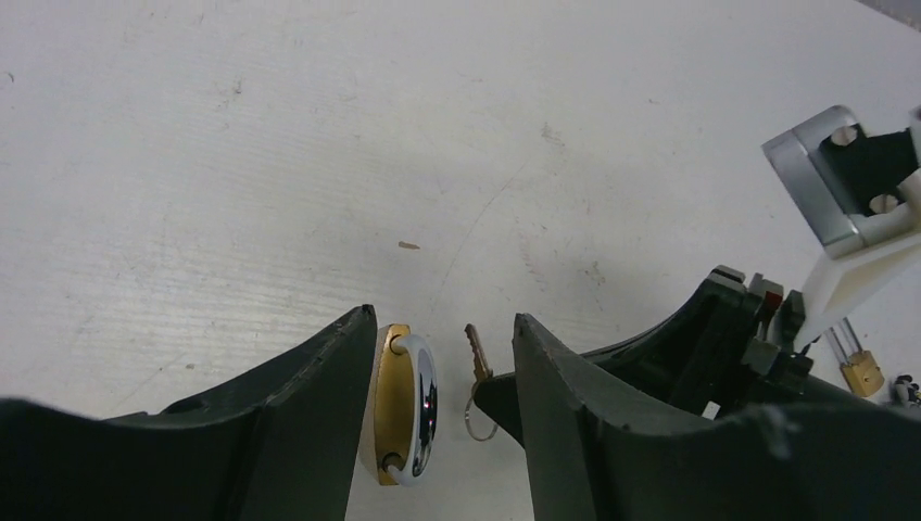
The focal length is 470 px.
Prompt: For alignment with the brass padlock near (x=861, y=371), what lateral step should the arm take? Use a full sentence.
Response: In the left-right direction, the brass padlock near (x=861, y=371) is displaced from the claw by 32.2 cm to the right.

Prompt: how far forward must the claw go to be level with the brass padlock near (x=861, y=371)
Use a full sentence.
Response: Projected onto the approach axis, the distance from the fingertips to the brass padlock near (x=861, y=371) comes to 8.9 cm.

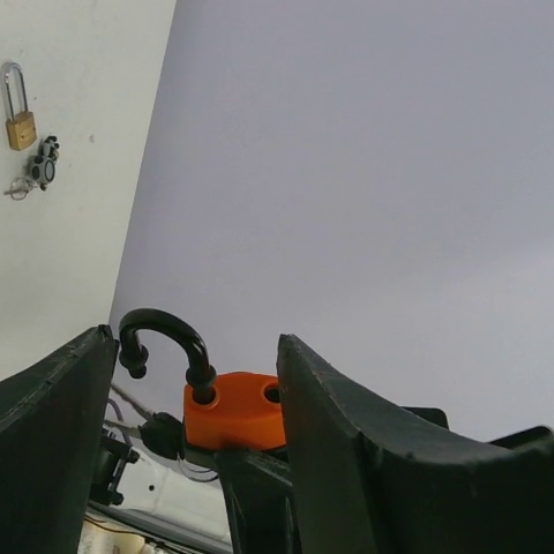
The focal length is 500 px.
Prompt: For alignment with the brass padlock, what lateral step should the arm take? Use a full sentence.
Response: In the left-right direction, the brass padlock is displaced from the claw by 16.7 cm to the left.

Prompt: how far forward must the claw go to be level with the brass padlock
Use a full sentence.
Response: Projected onto the approach axis, the distance from the fingertips to the brass padlock comes to 30.5 cm.

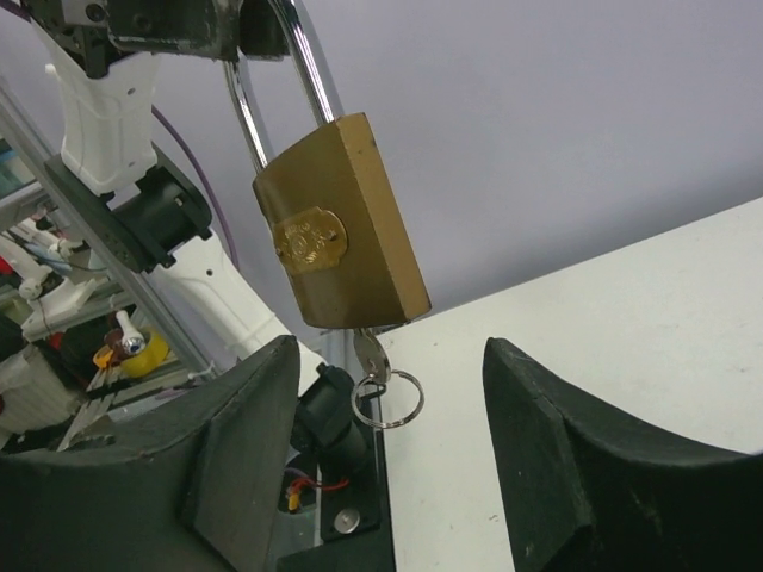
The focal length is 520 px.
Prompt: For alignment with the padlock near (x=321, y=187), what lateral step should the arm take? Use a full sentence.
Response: In the left-right direction, the padlock near (x=321, y=187) is displaced from the claw by 1.6 cm to the left.

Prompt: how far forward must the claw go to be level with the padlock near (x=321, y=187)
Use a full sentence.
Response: Projected onto the approach axis, the distance from the fingertips to the padlock near (x=321, y=187) comes to 1.8 cm.

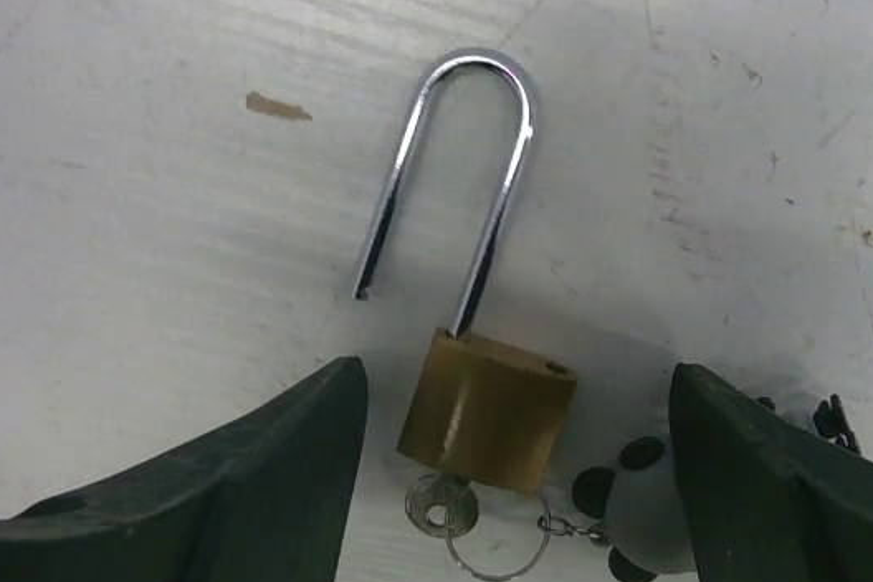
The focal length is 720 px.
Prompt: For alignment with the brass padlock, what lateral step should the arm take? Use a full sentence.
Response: In the left-right direction, the brass padlock is displaced from the claw by 0.5 cm to the left.

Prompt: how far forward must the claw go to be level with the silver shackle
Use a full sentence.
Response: Projected onto the approach axis, the distance from the fingertips to the silver shackle comes to 3.6 cm.

